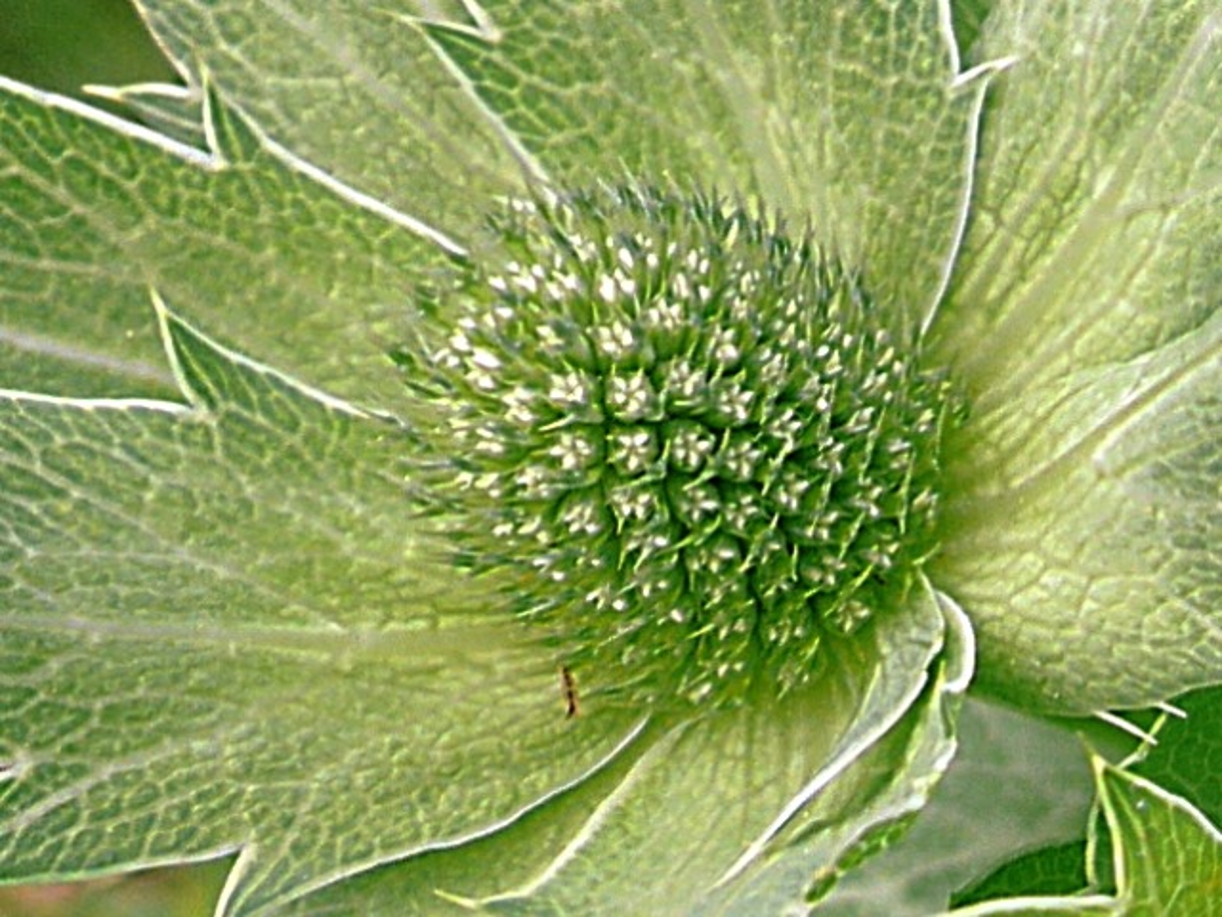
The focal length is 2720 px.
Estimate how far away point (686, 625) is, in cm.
11.7
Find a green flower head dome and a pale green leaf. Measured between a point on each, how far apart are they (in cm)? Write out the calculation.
Green flower head dome: at (676, 438), depth ≈ 11.6 cm
Pale green leaf: at (1104, 541), depth ≈ 10.8 cm
Gap across the image ≈ 1.7 cm
Depth gap = 11.6 - 10.8 = 0.8 cm
Straight-line distance = √(gap across the image² + depth gap²) = √(1.7² + 0.8²) = 1.9 cm
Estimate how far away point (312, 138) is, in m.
0.124
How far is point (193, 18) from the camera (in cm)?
12.3
